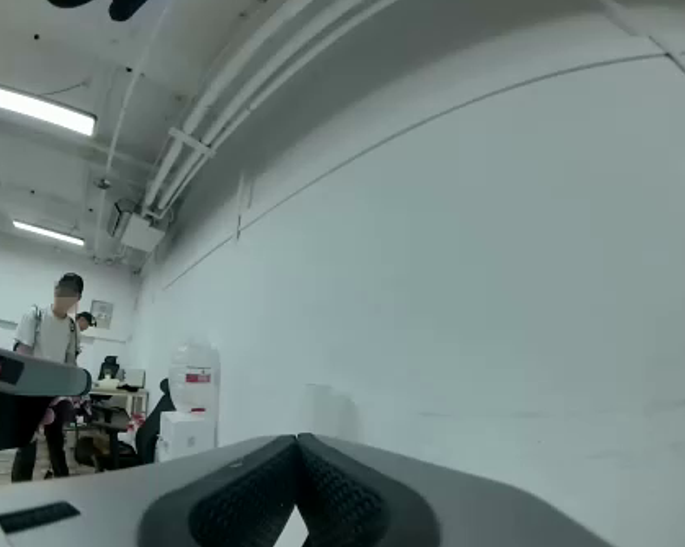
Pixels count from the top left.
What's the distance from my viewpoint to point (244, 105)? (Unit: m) It's roughly 1.494 m from the lens.
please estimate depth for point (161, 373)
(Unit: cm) Maybe 225.2 cm.
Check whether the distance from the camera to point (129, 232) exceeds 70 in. Yes.
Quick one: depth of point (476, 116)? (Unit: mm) Roughly 867 mm.
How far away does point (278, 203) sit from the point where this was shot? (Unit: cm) Somewhere near 153.4 cm.
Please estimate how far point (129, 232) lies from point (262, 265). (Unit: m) Estimated: 3.200 m.
